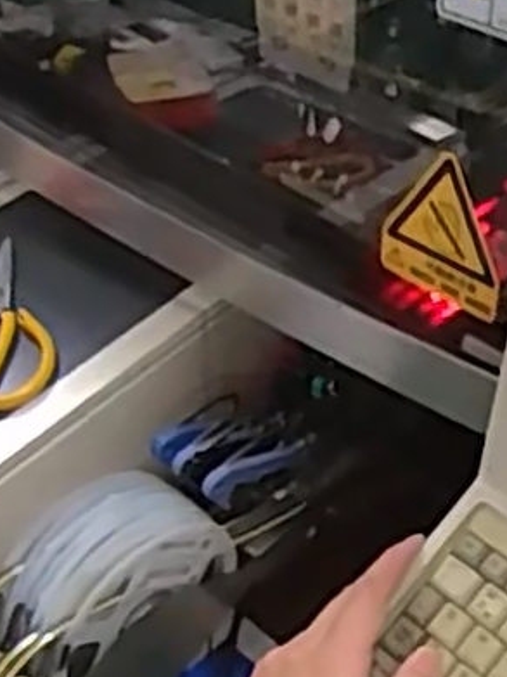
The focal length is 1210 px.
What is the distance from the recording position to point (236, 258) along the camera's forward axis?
0.899m

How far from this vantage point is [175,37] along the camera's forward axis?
1.293 metres

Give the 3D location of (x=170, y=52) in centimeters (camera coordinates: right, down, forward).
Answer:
(-8.6, -29.2, 127.7)

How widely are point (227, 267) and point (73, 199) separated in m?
0.186

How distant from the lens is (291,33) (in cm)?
92.0

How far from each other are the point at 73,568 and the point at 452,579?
334 millimetres

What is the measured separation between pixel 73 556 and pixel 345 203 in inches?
15.14

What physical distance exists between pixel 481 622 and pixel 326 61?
0.484 metres

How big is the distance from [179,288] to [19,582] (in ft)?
0.844

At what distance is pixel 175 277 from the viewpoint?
37.21 inches

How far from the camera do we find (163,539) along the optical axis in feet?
2.776

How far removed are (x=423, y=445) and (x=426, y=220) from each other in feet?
1.168

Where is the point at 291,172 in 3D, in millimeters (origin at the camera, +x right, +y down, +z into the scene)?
(32, -140, 1048)

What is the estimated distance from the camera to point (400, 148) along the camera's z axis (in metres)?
1.056

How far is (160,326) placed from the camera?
0.912 metres

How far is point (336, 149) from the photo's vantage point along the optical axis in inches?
41.69

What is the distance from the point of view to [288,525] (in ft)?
3.188

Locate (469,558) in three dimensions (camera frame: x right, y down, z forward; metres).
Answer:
(0.105, 0.107, 0.583)
